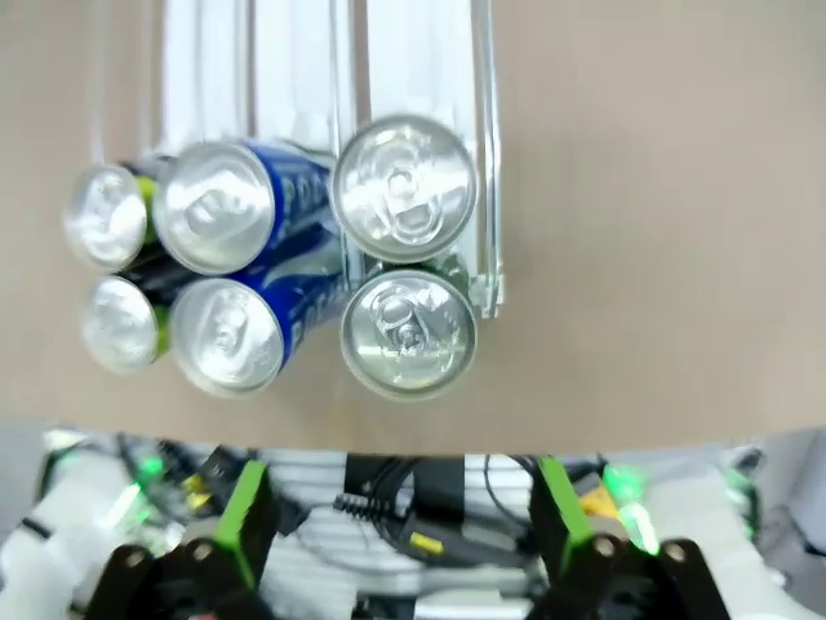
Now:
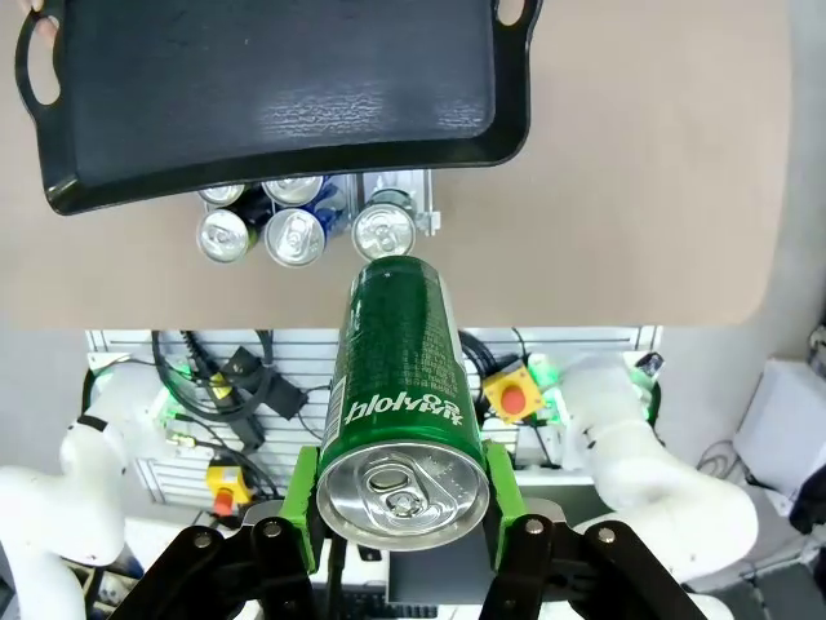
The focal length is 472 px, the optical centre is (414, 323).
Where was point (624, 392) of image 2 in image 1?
[723, 510]
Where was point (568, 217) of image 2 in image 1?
[698, 284]
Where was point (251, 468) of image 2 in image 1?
hidden
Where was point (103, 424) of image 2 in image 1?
[51, 530]
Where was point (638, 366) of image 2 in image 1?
[736, 467]
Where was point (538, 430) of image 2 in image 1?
hidden
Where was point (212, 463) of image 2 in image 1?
hidden
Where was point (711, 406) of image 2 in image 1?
[769, 473]
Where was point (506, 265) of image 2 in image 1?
[604, 361]
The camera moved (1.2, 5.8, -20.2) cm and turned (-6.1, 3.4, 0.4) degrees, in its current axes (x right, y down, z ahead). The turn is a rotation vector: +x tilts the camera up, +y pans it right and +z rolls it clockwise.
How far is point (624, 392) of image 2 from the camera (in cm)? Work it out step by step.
Same point in image 1: (723, 510)
Lens distortion: too large to triangulate
Depth by eye ~ 67.6 cm
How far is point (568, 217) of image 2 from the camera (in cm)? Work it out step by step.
Same point in image 1: (698, 284)
Lens distortion: too large to triangulate
Depth by eye ~ 50.8 cm
